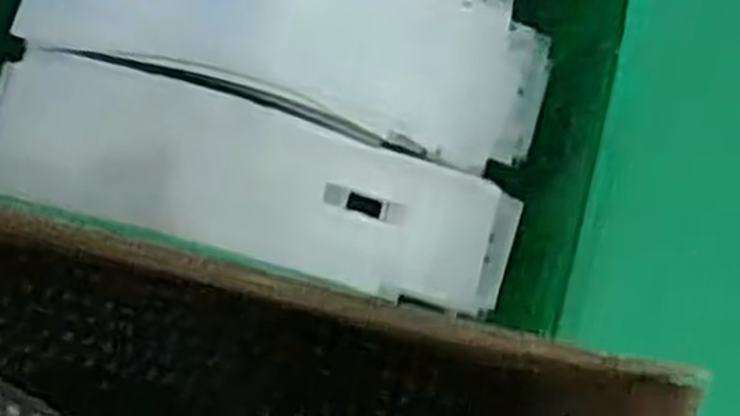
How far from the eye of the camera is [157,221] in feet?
2.808

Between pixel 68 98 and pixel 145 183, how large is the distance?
0.103 m

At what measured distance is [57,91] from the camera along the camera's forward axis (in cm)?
83.9

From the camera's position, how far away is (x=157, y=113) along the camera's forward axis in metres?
0.855

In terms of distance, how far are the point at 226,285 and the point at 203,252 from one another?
0.113 feet

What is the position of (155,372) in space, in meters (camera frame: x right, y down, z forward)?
(-0.184, 0.141, 0.807)

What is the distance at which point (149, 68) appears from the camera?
85.1 cm

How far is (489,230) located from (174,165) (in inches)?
11.25

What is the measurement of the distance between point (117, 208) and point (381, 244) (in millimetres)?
239

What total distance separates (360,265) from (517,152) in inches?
7.38

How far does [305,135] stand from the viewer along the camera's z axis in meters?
0.849

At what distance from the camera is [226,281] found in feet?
2.667

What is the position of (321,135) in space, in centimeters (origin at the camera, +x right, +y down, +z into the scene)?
(-4.4, -6.3, 85.0)

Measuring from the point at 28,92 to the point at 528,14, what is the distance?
1.784ft

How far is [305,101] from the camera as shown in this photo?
86.4 centimetres

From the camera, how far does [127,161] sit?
2.804 ft

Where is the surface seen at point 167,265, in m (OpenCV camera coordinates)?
(-0.172, 0.048, 0.802)

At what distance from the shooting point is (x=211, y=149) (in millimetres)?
856
